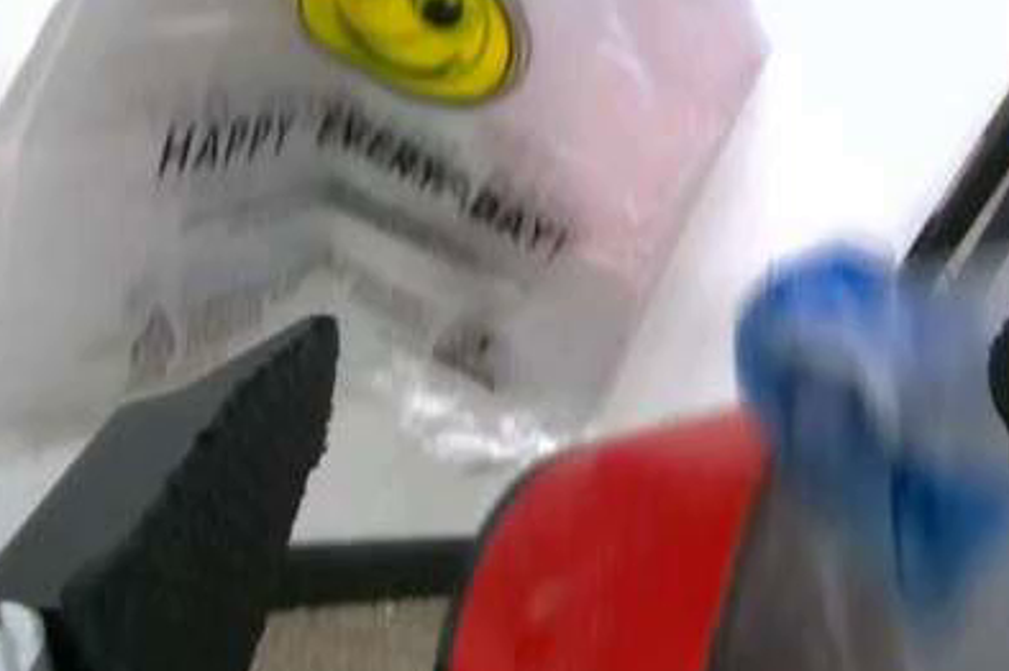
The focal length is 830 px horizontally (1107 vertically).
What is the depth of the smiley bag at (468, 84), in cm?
34.3
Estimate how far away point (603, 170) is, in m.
0.421
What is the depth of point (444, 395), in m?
0.468
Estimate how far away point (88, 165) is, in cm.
28.0
